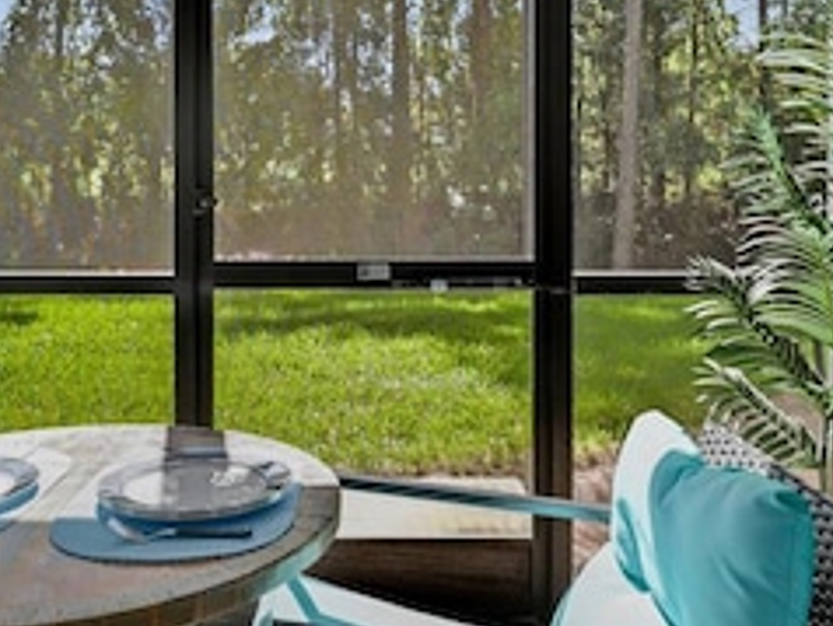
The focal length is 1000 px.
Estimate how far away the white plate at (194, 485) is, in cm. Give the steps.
Opposite edges: (98, 493), (290, 486)
Physical size: about 30.1 cm
Size in the image = sqrt((290 - 98)^2 + (493 - 486)^2) = 192 px
Depth = focal length * physical size / size in the image = 1000 * 30.1 / 192 = 156.8 cm
